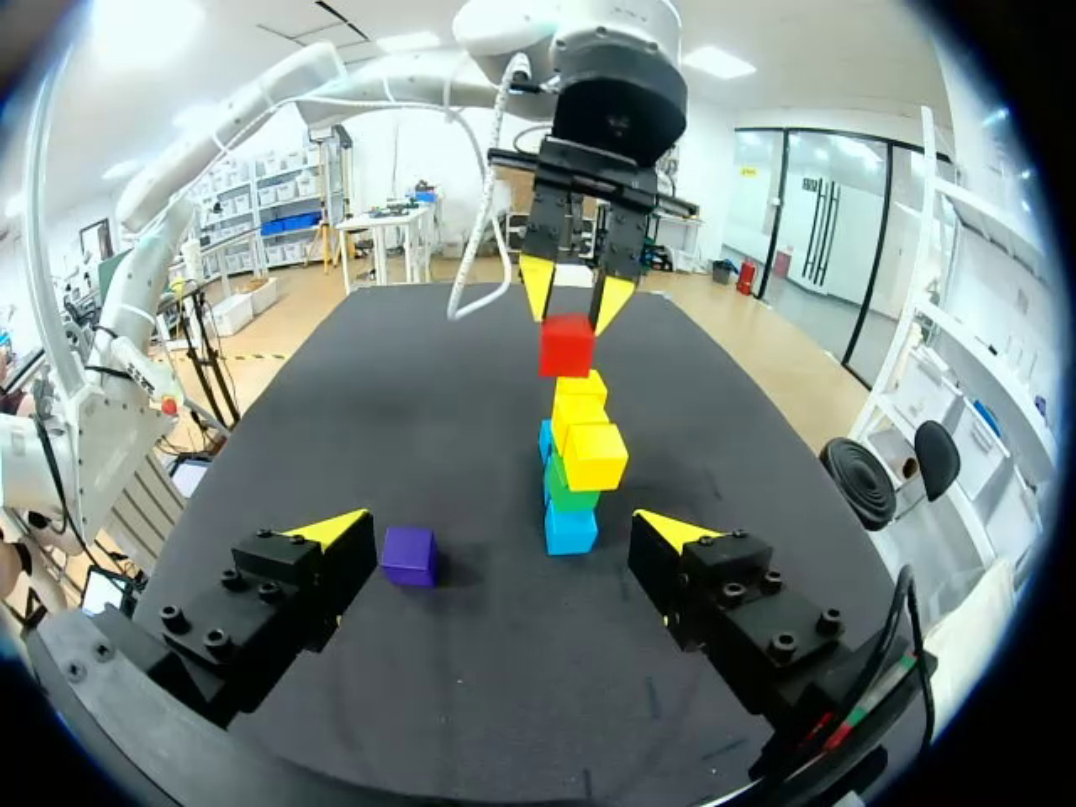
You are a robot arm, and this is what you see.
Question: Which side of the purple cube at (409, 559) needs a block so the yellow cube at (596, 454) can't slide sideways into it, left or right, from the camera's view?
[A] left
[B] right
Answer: B

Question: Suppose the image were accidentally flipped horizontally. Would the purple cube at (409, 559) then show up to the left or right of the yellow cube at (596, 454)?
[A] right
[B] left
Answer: A

